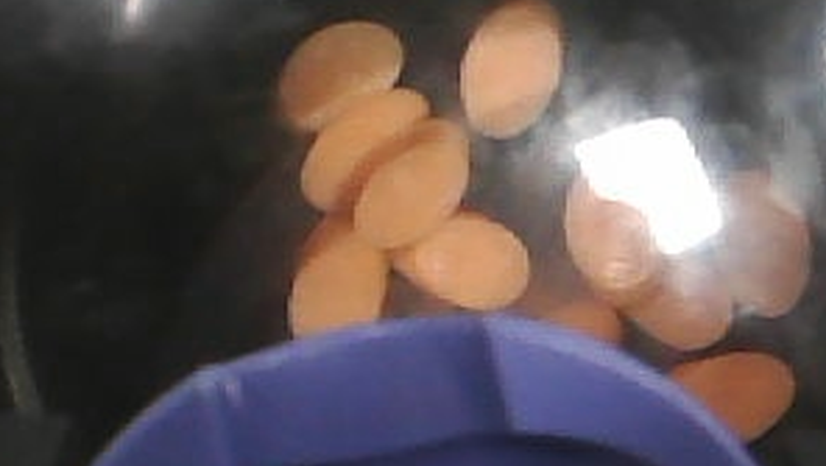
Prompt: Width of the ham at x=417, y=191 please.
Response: 1.4cm

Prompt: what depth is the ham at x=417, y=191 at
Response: 24.3cm

